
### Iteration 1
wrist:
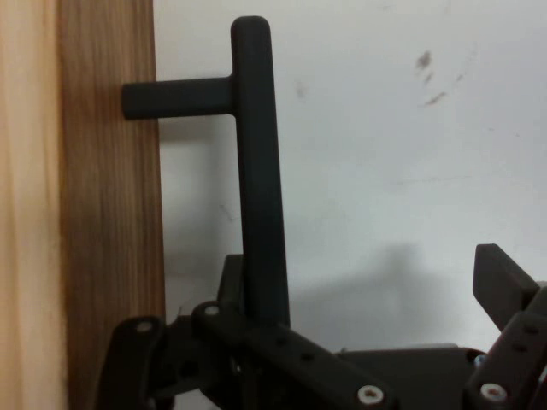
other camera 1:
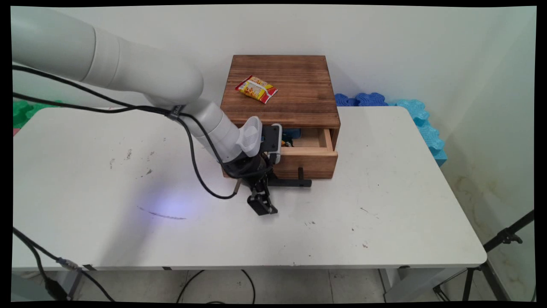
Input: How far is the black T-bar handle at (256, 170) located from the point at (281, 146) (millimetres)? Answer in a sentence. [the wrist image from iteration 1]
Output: It comes to 77 millimetres.
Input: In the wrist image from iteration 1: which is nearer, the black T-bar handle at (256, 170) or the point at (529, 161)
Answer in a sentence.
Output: The black T-bar handle at (256, 170) is in front.

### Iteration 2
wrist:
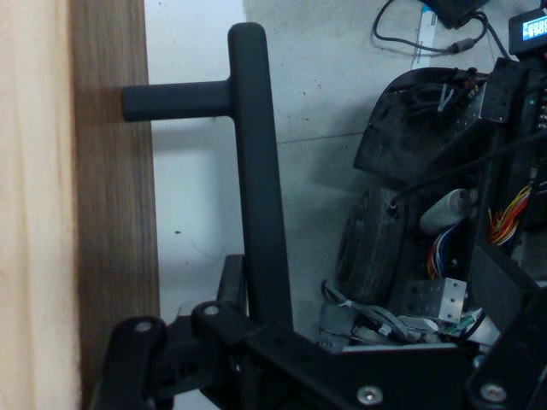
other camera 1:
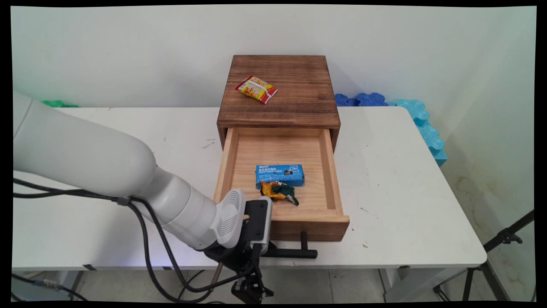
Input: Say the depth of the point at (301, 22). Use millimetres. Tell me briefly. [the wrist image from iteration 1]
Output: Around 249 millimetres.
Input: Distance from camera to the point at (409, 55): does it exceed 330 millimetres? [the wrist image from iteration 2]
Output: Yes
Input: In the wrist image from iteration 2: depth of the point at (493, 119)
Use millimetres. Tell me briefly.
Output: 493 millimetres.
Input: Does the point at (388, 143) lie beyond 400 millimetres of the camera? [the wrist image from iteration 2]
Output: Yes
